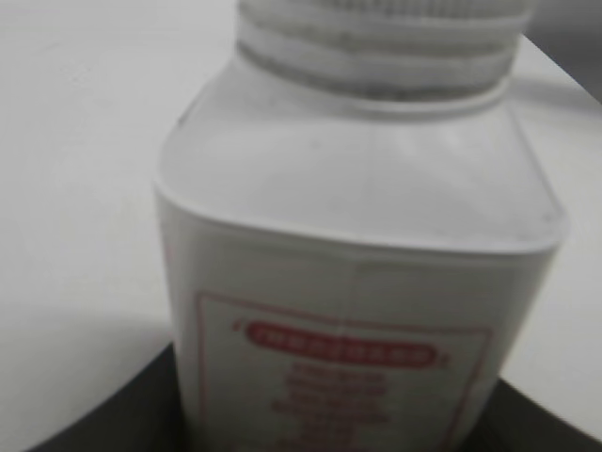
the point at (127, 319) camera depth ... 6.4 inches.
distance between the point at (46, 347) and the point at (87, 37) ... 9.5 inches.
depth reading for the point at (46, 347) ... 5.9 inches.
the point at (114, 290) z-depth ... 6.7 inches.
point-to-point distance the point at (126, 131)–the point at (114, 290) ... 4.2 inches.
